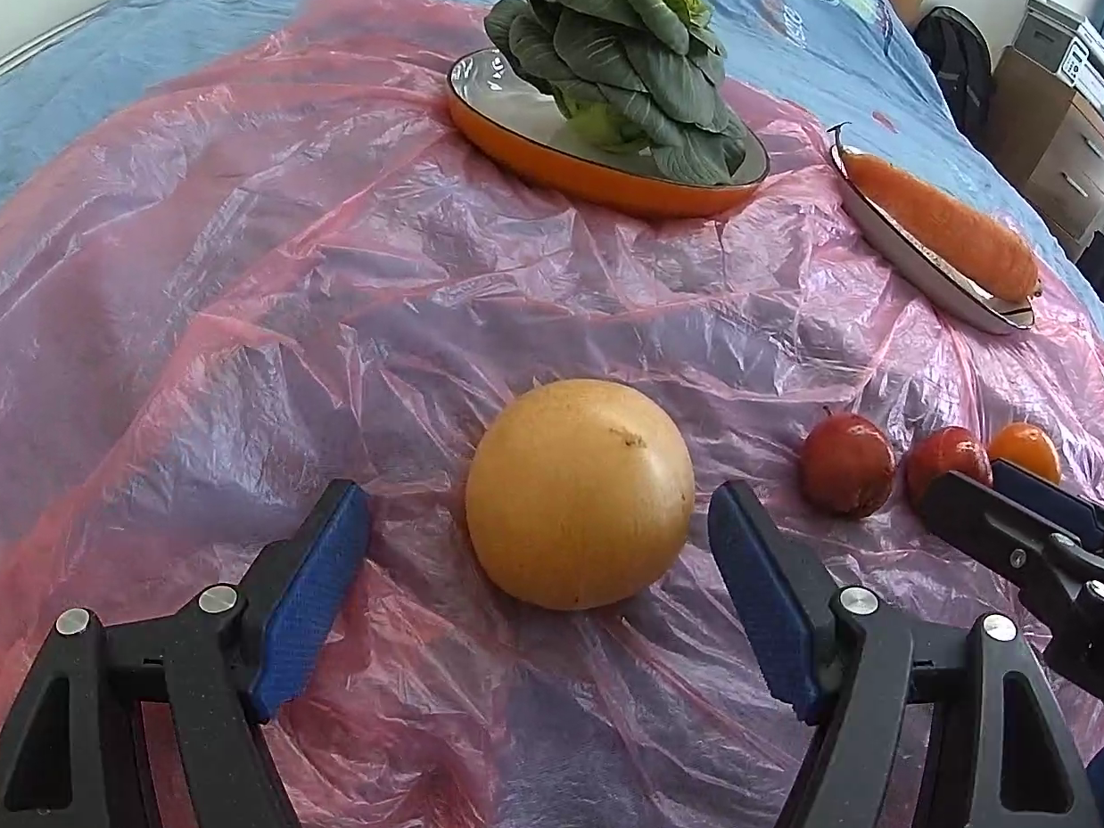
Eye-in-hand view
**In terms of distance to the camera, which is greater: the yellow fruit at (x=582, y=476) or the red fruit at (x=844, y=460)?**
The red fruit.

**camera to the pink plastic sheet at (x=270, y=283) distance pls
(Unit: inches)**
5.3 inches.

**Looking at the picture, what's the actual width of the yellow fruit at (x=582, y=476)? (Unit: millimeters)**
47 millimeters.

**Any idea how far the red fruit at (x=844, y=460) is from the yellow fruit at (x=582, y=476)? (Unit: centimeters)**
8.9 centimeters.

